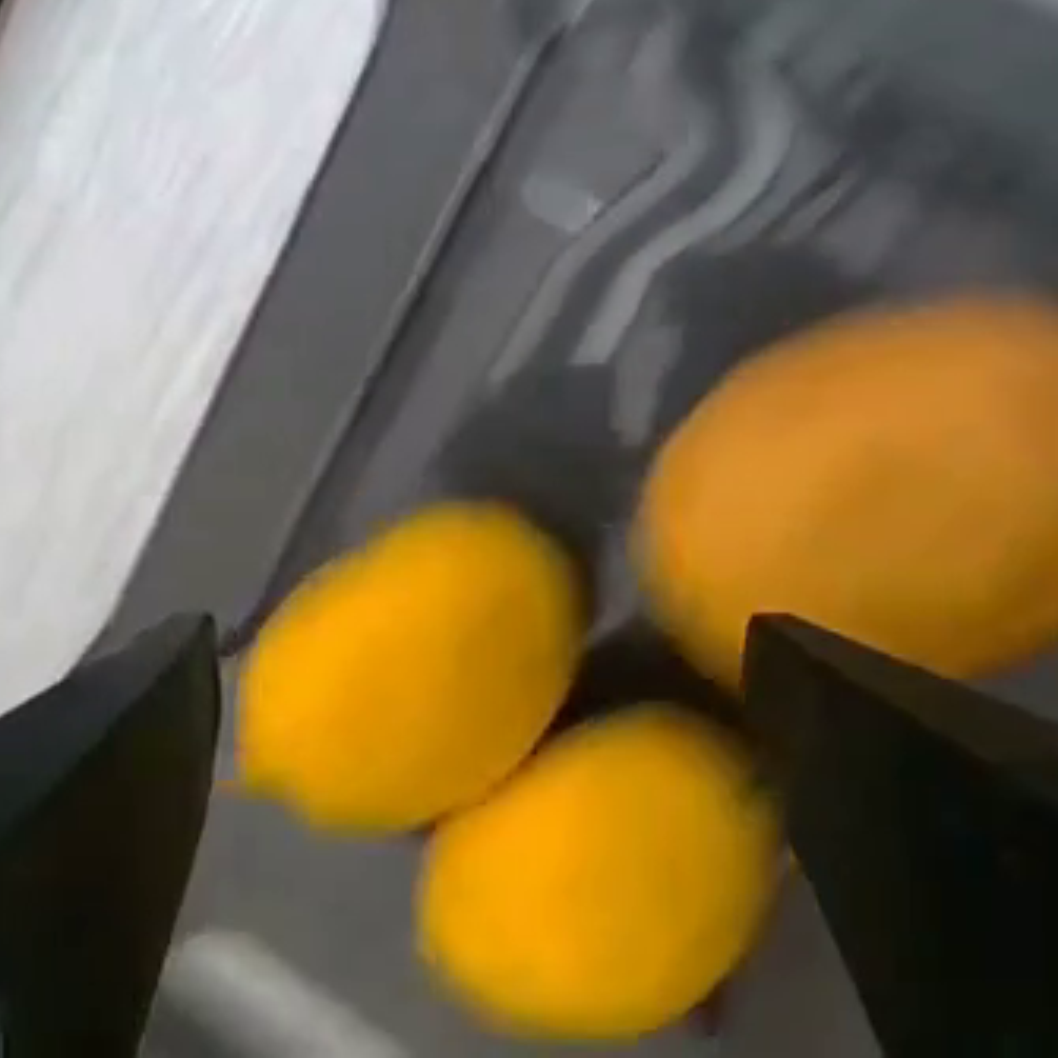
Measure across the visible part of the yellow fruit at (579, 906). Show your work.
Physical size ≈ 6.5 cm
Endpoints: (458, 997), (749, 780)
Size in the image = sqrt((749 - 458)^2 + (997 - 780)^2) = 363 px
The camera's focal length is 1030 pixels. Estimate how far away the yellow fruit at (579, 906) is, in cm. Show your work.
Distance = focal length * physical size / size in the image = 1030 * 6.5 / 363 = 18.4 cm
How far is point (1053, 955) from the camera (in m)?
0.066
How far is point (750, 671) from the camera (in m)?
0.112
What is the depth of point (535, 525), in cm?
21.4
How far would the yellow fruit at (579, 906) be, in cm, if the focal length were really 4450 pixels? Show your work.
Distance = focal length * physical size / size in the image = 4450 * 6.5 / 363 = 79.7 cm
